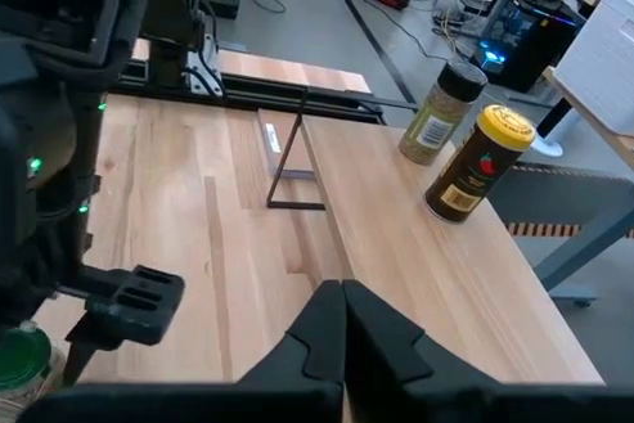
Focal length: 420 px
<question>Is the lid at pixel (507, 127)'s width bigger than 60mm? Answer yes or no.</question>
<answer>no</answer>
